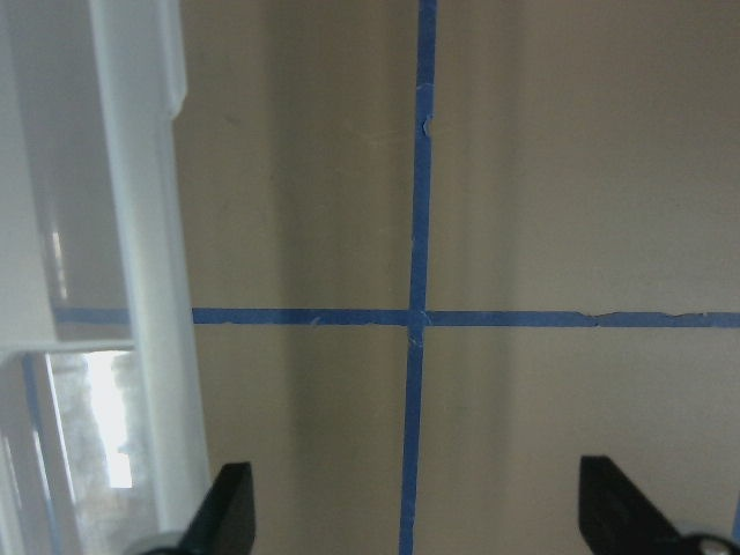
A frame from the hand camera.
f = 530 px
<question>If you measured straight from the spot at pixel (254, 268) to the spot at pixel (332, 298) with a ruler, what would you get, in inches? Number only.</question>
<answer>1.9</answer>
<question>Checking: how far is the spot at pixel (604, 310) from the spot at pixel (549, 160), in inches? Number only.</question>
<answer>4.0</answer>
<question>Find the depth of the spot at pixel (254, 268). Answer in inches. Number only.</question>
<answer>12.5</answer>
